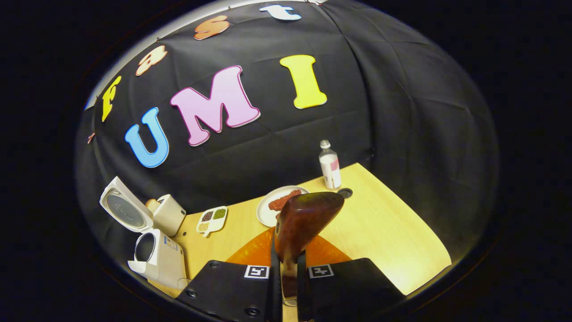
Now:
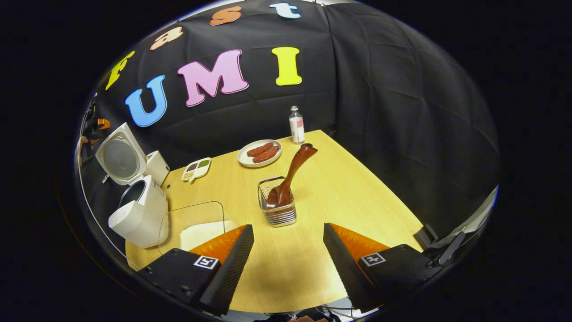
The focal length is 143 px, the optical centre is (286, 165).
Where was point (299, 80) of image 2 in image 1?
[323, 99]
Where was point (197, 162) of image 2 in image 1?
[213, 210]
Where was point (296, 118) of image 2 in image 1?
[328, 156]
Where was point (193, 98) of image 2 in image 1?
[195, 136]
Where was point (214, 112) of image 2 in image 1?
[224, 151]
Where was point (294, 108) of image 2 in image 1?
[324, 144]
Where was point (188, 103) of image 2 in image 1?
[191, 141]
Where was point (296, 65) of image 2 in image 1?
[316, 78]
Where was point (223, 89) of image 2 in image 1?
[229, 121]
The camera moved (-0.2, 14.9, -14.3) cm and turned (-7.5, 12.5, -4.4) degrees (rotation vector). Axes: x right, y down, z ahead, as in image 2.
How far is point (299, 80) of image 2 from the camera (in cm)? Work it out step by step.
In image 1: (323, 99)
Lens distortion: too large to triangulate
Depth by eye ≈ 68.1 cm
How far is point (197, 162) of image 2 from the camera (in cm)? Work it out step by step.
In image 1: (213, 210)
Lens distortion: too large to triangulate
Depth by eye ≈ 63.8 cm
